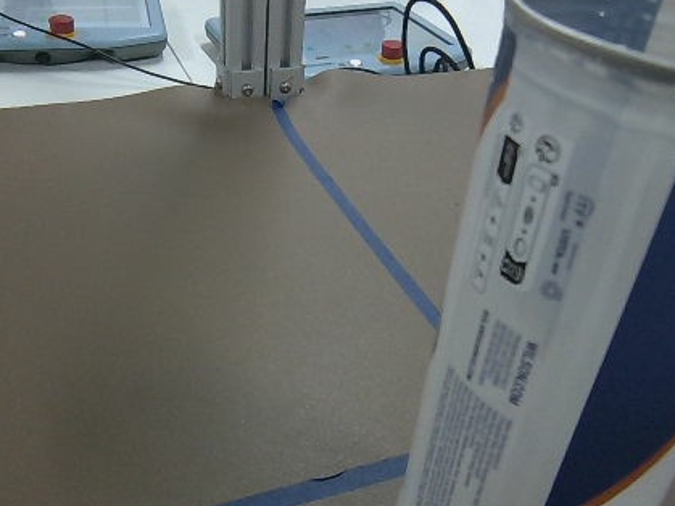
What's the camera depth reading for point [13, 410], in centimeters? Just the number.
32.6

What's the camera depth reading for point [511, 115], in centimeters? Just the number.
15.6

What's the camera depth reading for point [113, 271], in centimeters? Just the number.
41.3

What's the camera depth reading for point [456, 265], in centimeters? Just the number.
19.0

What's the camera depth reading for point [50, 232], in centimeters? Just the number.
43.8

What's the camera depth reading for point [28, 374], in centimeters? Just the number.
34.4

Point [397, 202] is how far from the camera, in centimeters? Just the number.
50.0

